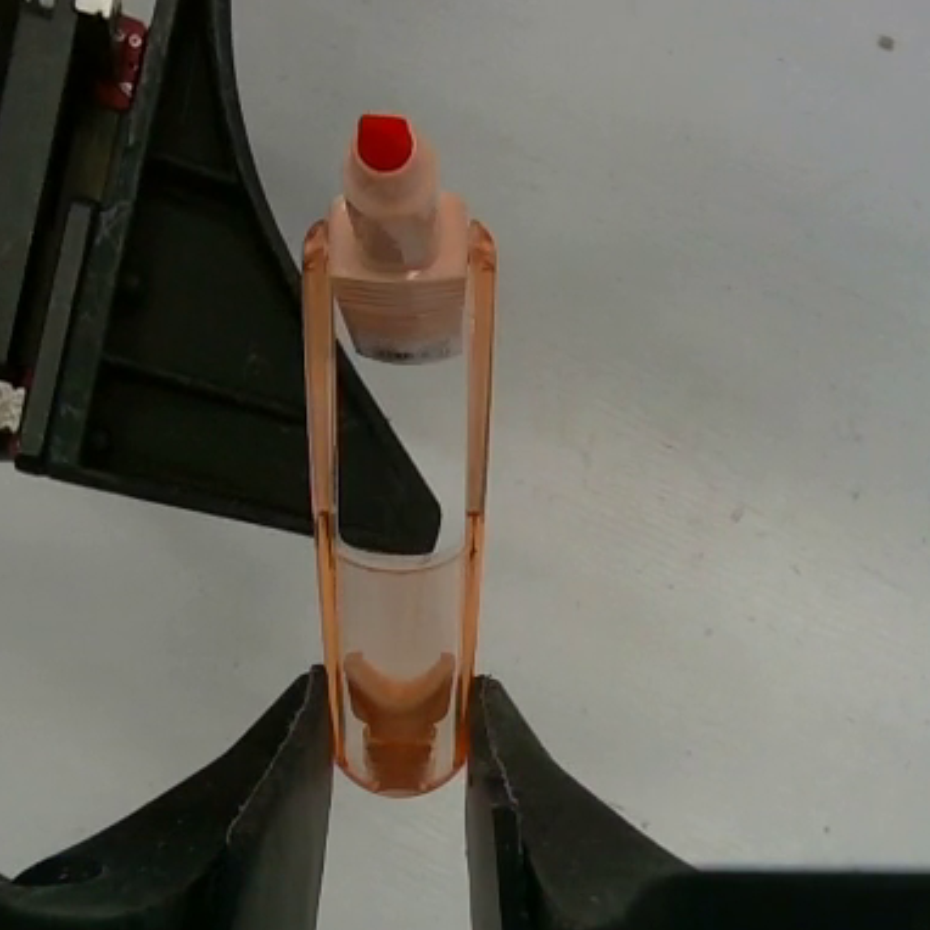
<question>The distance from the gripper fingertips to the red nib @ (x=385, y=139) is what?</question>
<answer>8.0cm</answer>
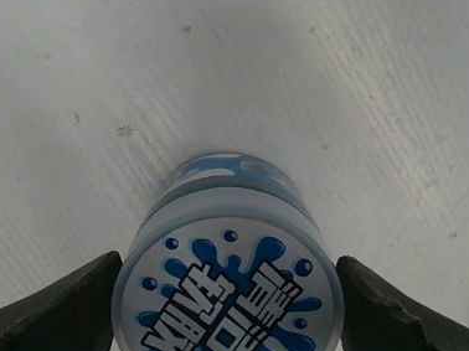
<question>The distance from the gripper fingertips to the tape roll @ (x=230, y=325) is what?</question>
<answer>2.3cm</answer>
